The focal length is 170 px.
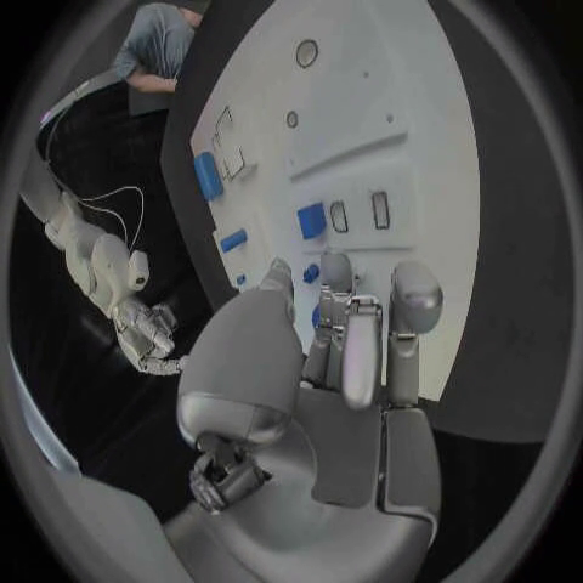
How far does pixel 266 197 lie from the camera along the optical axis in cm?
17.8

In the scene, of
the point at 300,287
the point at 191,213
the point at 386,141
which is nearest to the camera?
the point at 386,141

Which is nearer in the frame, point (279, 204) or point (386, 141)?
point (386, 141)

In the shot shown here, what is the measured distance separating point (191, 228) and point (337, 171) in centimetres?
39.5

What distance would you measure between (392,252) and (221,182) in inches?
9.48

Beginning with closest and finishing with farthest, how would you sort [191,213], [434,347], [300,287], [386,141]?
1. [386,141]
2. [434,347]
3. [300,287]
4. [191,213]

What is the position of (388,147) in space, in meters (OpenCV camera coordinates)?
(0.069, -0.084, 0.089)

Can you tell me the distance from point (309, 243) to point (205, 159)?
191mm

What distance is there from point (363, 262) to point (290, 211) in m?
0.084

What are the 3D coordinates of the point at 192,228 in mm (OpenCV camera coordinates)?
(-257, -131, 366)

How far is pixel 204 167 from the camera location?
0.644 ft

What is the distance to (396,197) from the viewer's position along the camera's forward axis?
9.7cm

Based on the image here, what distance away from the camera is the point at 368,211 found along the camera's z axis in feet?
0.375

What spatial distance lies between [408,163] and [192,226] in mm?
439

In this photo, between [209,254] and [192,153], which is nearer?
[192,153]

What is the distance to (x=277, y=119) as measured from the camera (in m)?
0.124

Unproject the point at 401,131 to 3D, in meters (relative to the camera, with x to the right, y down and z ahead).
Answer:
(0.072, -0.085, 0.074)

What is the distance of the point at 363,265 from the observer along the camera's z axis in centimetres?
14.3

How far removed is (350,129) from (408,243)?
0.267 feet

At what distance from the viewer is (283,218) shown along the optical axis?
0.174 m

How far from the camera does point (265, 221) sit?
19.3 centimetres

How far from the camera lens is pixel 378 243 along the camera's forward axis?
4.72 inches

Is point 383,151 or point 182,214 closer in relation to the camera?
point 383,151
